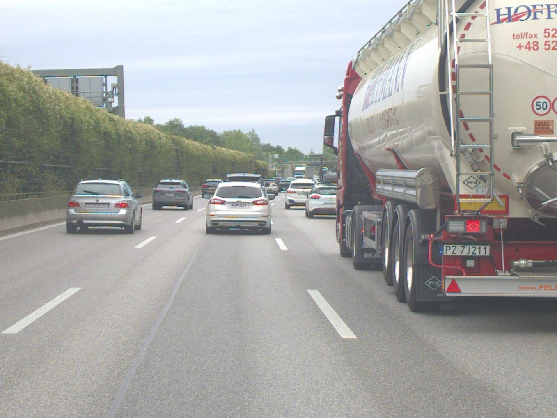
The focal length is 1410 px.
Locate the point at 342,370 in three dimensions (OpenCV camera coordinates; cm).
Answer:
(52, 128, 1128)

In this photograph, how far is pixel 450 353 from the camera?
40.6ft

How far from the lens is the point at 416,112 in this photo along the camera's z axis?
16941mm

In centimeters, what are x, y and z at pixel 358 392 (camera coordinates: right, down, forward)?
(57, 131, 1015)

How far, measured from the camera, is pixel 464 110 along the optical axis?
1344 centimetres

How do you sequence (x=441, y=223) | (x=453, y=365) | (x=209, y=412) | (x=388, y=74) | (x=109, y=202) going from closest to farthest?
(x=209, y=412) < (x=453, y=365) < (x=441, y=223) < (x=388, y=74) < (x=109, y=202)

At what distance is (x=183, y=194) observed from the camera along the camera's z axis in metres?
65.5

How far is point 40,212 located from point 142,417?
33689 mm

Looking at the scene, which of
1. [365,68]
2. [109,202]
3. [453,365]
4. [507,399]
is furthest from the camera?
[109,202]

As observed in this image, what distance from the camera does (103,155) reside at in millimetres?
60947

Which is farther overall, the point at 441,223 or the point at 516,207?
the point at 441,223

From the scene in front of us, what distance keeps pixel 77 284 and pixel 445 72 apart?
749cm

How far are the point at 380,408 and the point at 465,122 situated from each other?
184 inches

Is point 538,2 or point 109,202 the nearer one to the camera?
point 538,2

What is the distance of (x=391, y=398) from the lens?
9927 millimetres

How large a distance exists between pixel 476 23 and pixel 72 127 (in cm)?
3983

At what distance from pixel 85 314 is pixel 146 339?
236cm

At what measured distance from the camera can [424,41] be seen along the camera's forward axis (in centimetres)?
1800

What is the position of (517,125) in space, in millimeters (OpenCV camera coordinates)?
(2219, -771, 13124)

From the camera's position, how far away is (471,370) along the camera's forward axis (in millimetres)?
11245

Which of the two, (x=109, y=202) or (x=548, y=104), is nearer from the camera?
(x=548, y=104)

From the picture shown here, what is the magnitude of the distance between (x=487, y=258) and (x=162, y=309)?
448 cm

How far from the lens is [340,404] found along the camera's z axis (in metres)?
9.63
